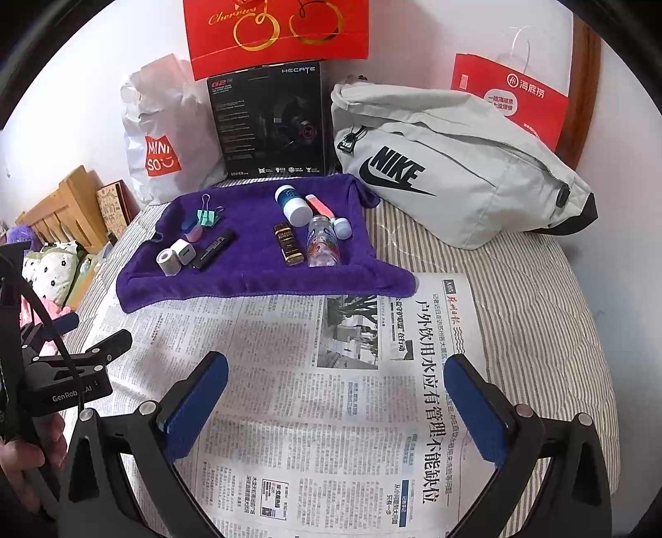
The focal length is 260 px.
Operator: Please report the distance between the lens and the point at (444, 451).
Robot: The camera sees the point at (444, 451) at a depth of 17.7 cm.
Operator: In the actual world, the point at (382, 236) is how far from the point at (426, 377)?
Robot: Between the point at (382, 236) and the point at (426, 377), the distance is 20.9 cm.
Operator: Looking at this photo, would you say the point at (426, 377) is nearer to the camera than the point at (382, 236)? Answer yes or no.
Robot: yes
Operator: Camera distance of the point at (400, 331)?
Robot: The z-distance from the camera to the point at (400, 331) is 26.2 cm.
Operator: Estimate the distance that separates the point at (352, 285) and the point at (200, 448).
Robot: Measured in 3D, the distance from the point at (352, 285) to the point at (200, 448) is 23.6 cm.
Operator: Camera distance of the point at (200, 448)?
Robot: Along the camera's viewing axis, the point at (200, 448) is 17.4 cm out.
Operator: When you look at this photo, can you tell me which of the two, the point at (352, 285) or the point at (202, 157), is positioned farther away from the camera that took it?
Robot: Between the point at (352, 285) and the point at (202, 157), the more distant from the lens is the point at (202, 157).
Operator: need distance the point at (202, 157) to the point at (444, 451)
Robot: The point at (202, 157) and the point at (444, 451) sit about 58.9 cm from each other.
